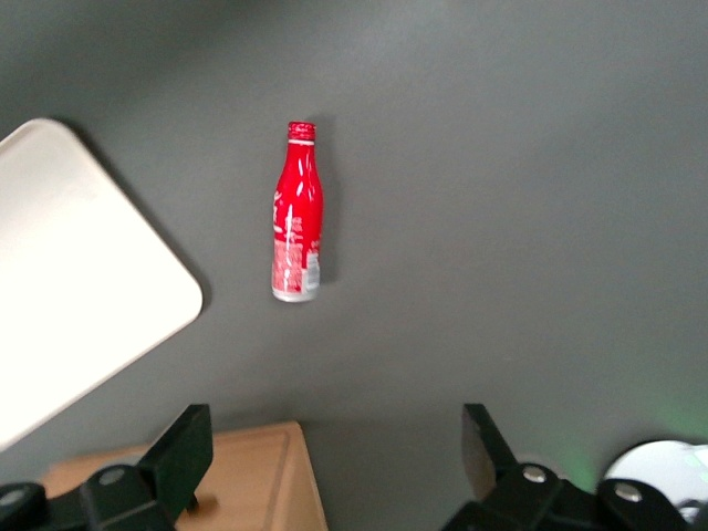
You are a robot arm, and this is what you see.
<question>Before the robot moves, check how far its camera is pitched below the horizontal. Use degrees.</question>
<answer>74</answer>
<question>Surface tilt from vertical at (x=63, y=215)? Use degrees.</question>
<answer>90</answer>
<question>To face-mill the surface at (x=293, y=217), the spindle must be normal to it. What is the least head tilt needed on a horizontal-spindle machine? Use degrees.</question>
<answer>87</answer>
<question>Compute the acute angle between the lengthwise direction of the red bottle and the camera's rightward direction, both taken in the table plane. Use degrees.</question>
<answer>87</answer>
